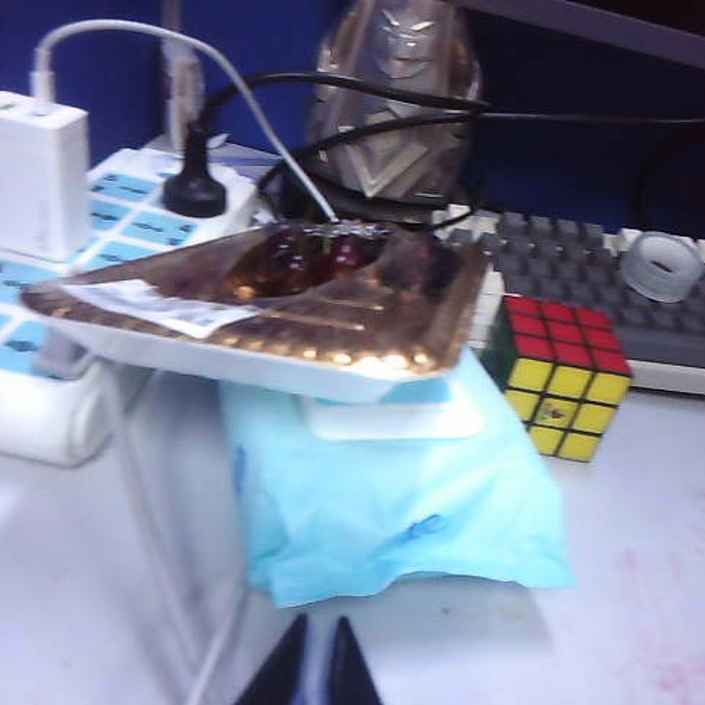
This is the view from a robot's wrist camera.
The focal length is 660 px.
### distance left right from fingers to the puzzle cube at (555, 360)?
A. right by 0.085 meters
B. left by 0.085 meters
A.

### Fingertips to the blue pack at (347, 517): how far?
A. 0.576 meters
B. 0.125 meters
C. 0.269 meters
D. 0.059 meters
B.

